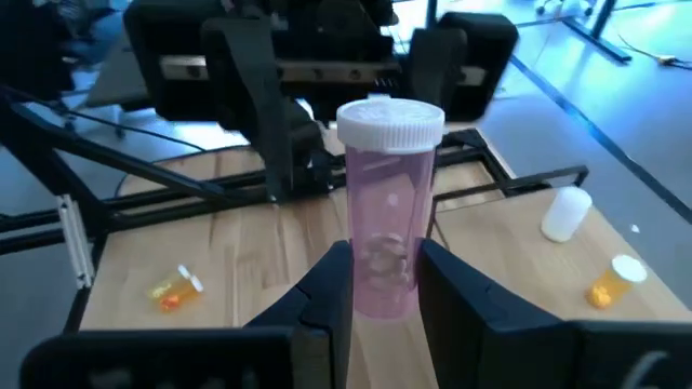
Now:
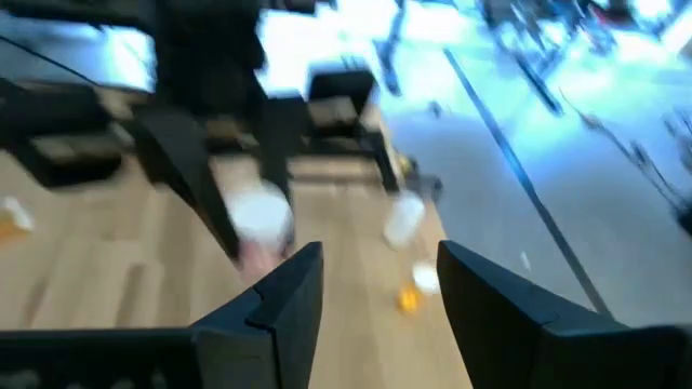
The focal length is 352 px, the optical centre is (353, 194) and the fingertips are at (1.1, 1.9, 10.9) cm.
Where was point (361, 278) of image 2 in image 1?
[539, 279]
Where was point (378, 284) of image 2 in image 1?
[559, 282]
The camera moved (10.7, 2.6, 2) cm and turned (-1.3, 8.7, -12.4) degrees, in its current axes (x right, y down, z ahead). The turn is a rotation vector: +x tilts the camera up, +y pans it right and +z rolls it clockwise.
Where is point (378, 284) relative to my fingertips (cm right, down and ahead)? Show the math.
Match in image 1: (559, 282)
Lens distortion: small
With the camera's turn undone = (559, 282) rotated by (1.3, -8.7, 12.4) degrees = (472, 301)
Disparity in x = 472 - 378 = 94 px
Pixels from centre = 472 - 353 = 119 px
Depth = (focal length * move right - pixels from centre * move ahead) / disparity = (352 * 10.7 - 119 * 2) / 94 = (3766.4 - 238) / 94 = 3528.4 / 94 = 37.5 cm
Right of the camera: about 2.8 cm
Down from the camera: about 9.7 cm
From the fingertips = (right, down, depth) - fingertips = (2.8, 9.7, 37.5) - (1.1, 1.9, 10.9) = (1.7, 7.8, 26.6) cm
Between the fingers? no
